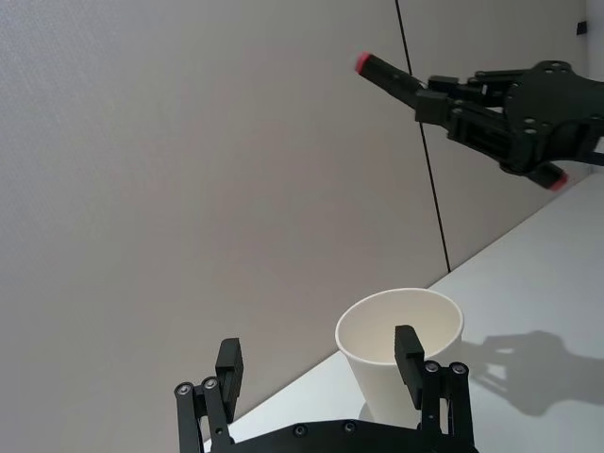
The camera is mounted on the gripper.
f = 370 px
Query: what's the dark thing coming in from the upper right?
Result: black robot gripper with red tips
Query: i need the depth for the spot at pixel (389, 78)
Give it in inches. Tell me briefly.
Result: I'd estimate 9.5 in.
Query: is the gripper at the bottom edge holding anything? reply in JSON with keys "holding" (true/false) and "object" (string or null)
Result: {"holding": false, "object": null}
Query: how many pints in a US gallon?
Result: There are 8 US pints in a US gallon.
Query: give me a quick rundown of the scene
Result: A white cup-like container sits on a white surface next to a plain greyish wall or panel with a thin dark line down it. A black gripper's two fingers show at the bottom edge, and another black mechanism with red tips reaches in from the upper right, with a shadow on the surface below it.
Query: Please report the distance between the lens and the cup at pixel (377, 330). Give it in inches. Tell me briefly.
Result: About 11.8 in from the camera.
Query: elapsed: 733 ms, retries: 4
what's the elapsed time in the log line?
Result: 733 ms
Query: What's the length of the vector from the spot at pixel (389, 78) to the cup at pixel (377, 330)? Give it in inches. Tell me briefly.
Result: approx 7.5 in
